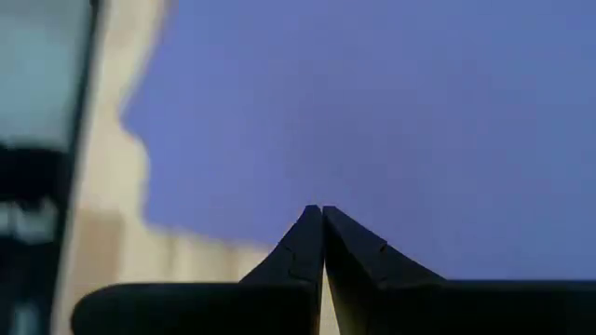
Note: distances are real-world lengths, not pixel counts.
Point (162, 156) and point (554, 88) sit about two hundred sixteen millimetres from each other.
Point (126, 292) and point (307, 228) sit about fifty-four millimetres from each other.
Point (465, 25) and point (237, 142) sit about one hundred thirty-seven millimetres from each other.
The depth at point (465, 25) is one hundred fifty-three millimetres.
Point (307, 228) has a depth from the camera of eighty-three millimetres.
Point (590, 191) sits one hundred twenty-nine millimetres from the camera.
